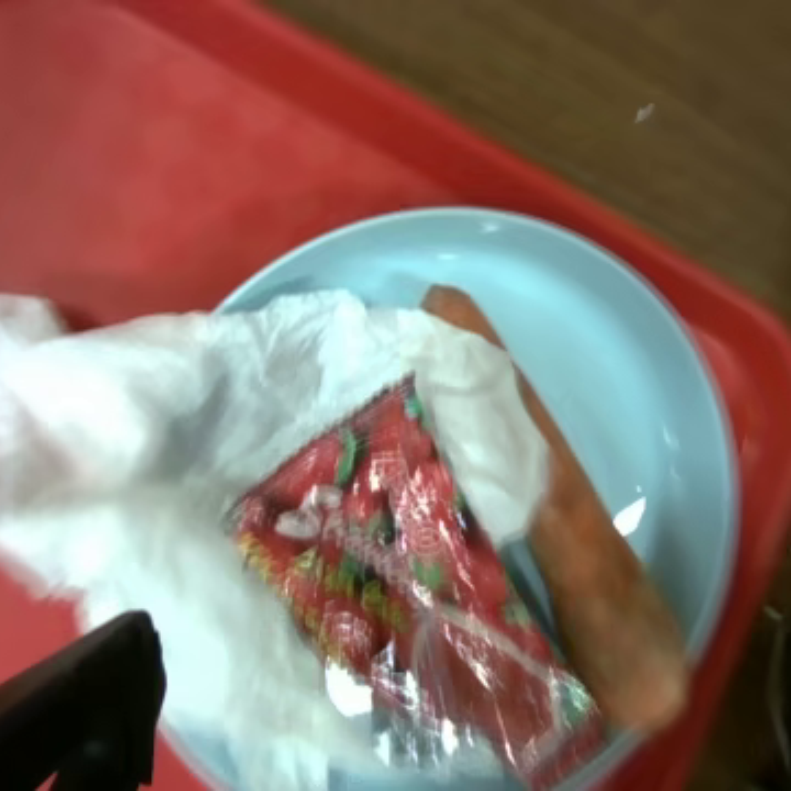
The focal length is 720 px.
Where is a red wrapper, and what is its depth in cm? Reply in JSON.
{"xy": [361, 539], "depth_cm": 17.7}
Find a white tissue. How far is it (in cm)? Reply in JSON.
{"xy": [135, 418], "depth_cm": 15.3}
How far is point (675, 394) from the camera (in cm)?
22.6
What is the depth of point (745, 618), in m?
0.247
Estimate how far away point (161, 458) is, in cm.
15.3
